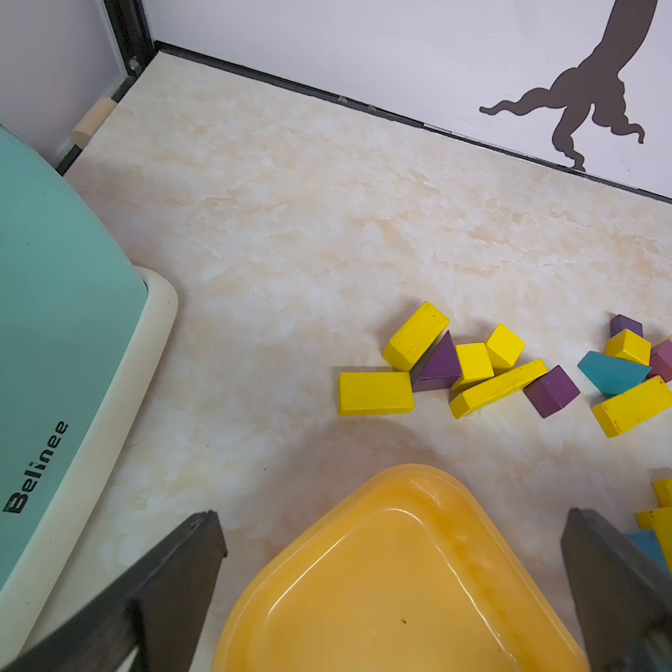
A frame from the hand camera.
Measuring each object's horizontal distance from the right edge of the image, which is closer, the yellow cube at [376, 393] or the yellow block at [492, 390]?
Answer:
the yellow block
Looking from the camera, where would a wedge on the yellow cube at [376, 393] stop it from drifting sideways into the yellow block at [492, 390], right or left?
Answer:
right
